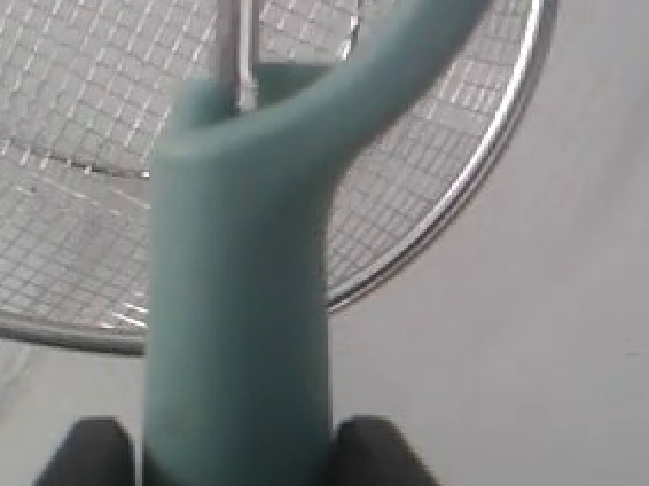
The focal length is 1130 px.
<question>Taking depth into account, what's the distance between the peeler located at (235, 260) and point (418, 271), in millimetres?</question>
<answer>228 mm</answer>
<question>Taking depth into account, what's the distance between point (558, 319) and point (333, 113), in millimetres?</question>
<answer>235 mm</answer>
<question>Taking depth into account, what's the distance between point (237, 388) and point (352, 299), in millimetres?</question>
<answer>162 mm</answer>
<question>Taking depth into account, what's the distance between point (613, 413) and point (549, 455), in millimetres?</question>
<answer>21 mm</answer>
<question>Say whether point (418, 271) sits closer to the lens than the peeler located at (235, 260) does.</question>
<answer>No</answer>
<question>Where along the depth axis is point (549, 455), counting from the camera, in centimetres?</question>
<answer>32.9 cm</answer>
